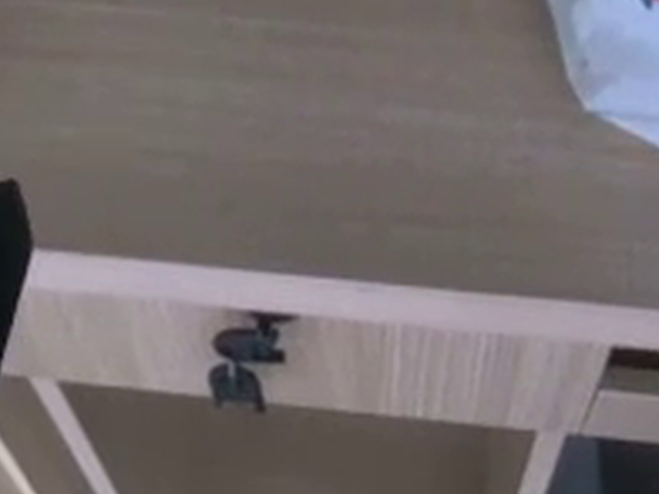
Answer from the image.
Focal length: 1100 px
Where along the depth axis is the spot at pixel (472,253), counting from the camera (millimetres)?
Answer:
Looks like 410 mm.
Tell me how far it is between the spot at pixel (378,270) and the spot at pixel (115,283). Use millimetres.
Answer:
It comes to 100 mm.
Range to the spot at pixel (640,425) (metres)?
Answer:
0.512 m or so.
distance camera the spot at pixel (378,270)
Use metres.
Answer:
0.407 m.
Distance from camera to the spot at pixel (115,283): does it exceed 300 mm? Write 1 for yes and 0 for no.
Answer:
1
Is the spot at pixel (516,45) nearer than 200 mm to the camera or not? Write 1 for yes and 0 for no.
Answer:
0
